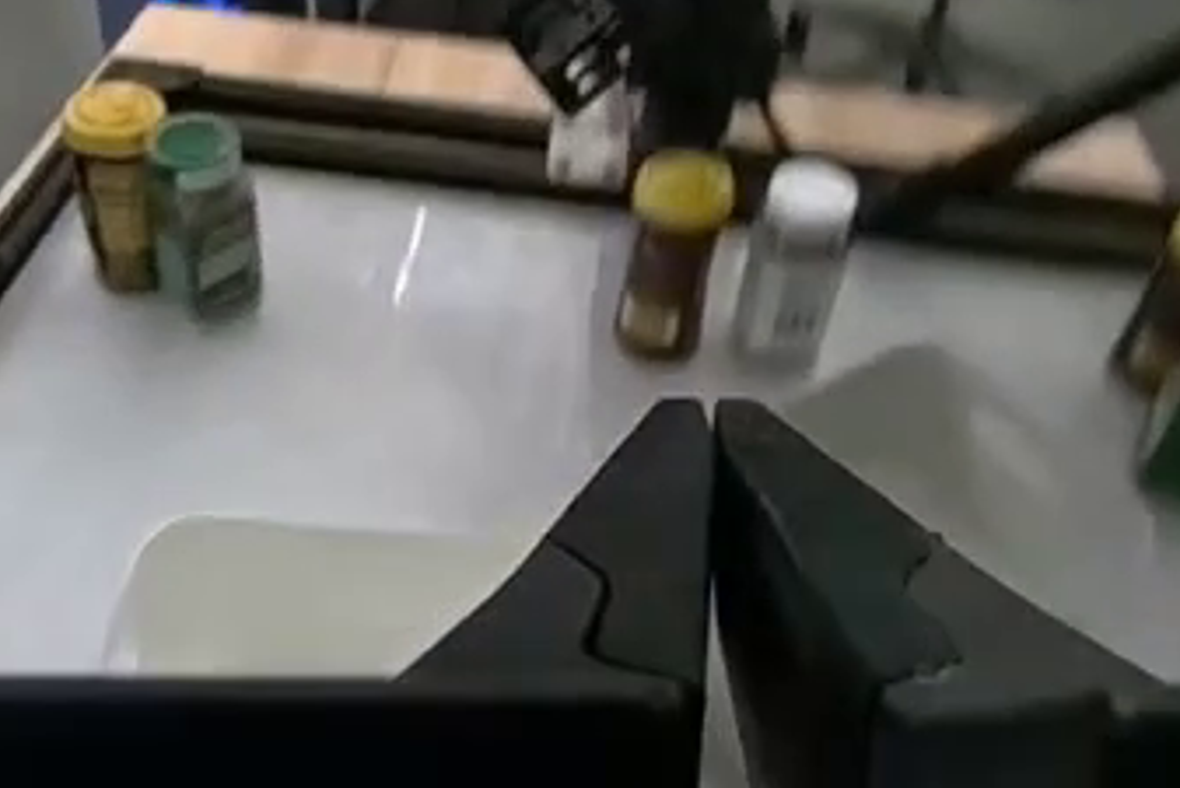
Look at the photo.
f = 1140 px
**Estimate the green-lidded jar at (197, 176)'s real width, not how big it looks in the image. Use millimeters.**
47 millimetres.

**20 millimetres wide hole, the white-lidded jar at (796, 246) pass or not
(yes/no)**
No.

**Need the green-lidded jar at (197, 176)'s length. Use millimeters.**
107 millimetres.

